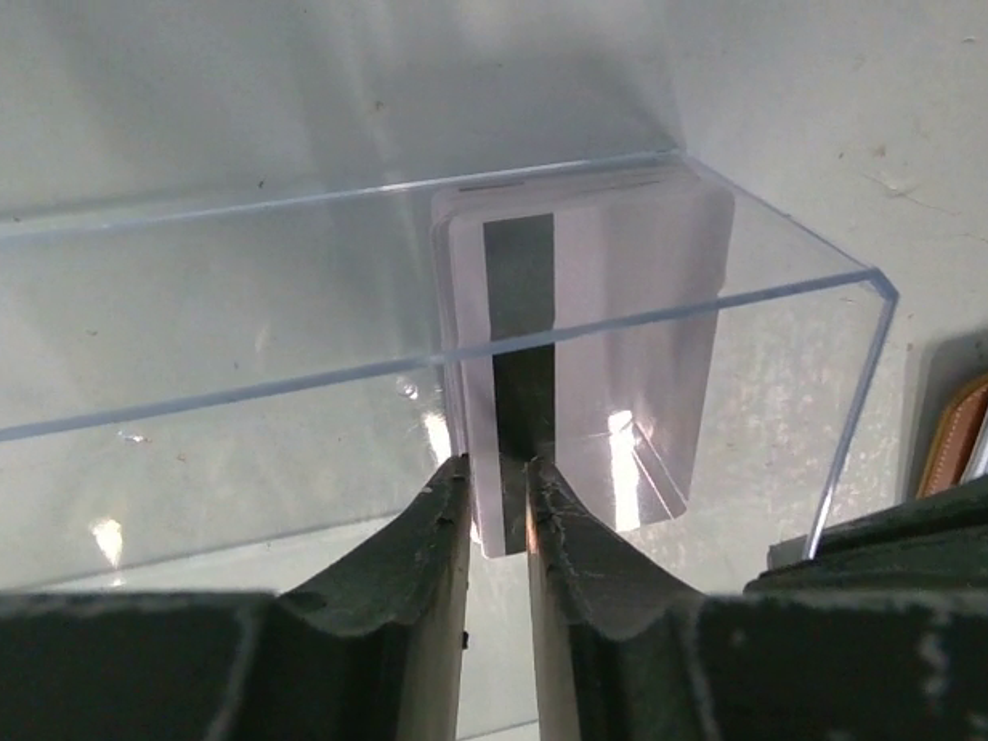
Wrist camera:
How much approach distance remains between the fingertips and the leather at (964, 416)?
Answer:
4.2 cm
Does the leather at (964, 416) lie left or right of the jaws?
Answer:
right
